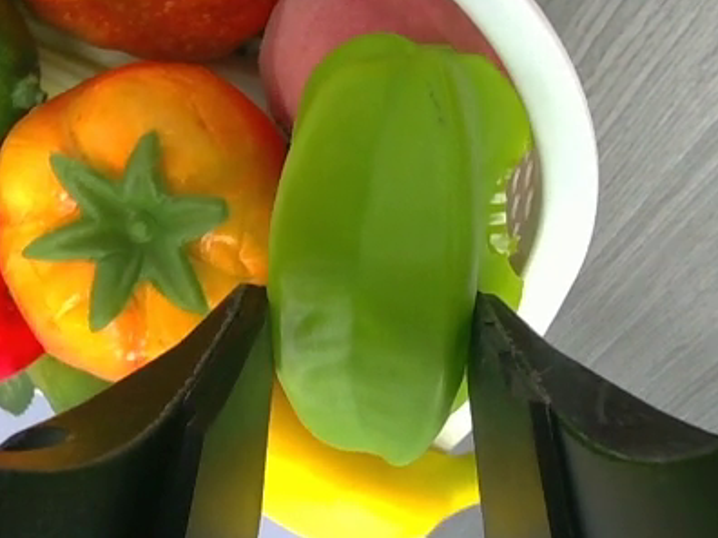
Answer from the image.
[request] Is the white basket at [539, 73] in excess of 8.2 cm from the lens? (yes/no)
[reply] yes
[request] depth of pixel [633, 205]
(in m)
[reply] I'd say 0.243 m.
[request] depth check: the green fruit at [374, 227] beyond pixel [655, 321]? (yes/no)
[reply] no
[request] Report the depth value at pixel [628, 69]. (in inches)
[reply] It's 8.3 in away.
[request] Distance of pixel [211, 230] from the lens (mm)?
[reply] Somewhere near 163 mm.
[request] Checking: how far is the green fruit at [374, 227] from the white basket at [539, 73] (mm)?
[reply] Approximately 44 mm.
